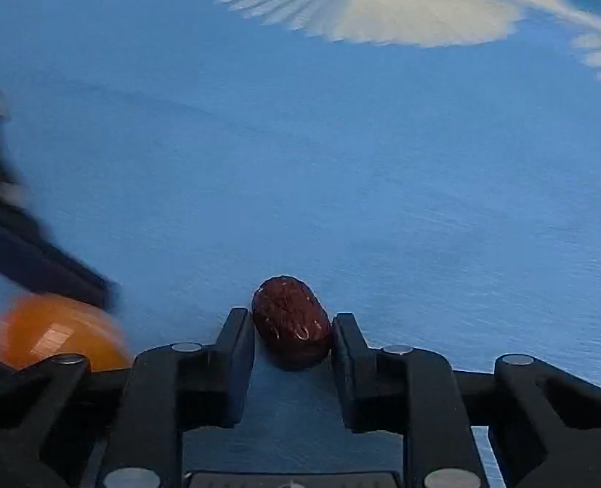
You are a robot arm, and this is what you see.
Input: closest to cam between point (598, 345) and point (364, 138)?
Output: Point (598, 345)
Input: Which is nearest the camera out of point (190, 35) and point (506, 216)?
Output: Point (506, 216)
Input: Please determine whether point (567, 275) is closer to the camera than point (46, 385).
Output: No
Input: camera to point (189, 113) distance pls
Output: 0.255 m
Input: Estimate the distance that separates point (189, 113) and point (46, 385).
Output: 0.194 m
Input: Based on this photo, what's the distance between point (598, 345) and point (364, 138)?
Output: 0.140 m
